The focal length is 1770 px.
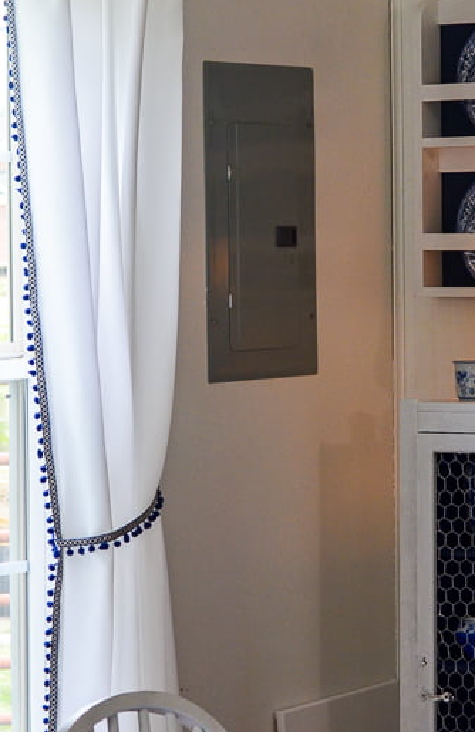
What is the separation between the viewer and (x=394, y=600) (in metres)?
4.24

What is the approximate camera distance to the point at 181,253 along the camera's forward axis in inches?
146

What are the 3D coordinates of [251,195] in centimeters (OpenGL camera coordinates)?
(3, 37, -384)

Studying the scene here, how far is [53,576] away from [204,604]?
0.53 meters

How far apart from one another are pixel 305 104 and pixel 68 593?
4.28ft

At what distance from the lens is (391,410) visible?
422cm

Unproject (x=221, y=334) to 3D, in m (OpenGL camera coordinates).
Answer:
(-0.03, 0.07, -3.78)

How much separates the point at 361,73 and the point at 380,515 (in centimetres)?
103

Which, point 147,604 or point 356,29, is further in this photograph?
point 356,29

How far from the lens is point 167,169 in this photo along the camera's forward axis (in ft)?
11.2

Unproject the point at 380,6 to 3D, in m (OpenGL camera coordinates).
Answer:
(0.33, 0.83, -4.14)

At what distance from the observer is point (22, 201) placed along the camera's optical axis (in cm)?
322

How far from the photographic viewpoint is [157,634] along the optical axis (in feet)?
11.0

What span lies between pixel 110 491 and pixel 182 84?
2.78ft

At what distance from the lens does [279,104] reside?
390 cm

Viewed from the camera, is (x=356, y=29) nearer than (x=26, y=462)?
No

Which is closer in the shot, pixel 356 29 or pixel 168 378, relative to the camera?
pixel 168 378

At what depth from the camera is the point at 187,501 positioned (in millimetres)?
3688

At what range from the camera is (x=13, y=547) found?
11.3 ft

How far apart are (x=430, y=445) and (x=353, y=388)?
0.42 meters

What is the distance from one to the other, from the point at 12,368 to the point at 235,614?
30.4 inches
